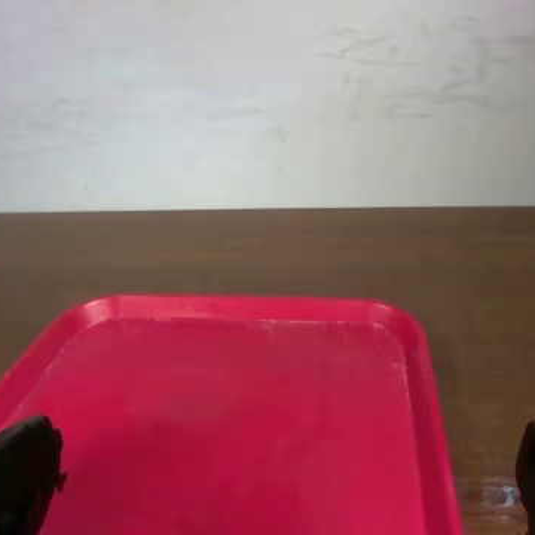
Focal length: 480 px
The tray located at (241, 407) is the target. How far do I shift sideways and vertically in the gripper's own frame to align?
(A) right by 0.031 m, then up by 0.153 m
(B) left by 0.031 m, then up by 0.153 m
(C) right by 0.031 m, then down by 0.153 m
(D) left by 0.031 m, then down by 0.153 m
D
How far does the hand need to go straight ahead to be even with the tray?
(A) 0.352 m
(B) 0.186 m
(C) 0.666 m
B
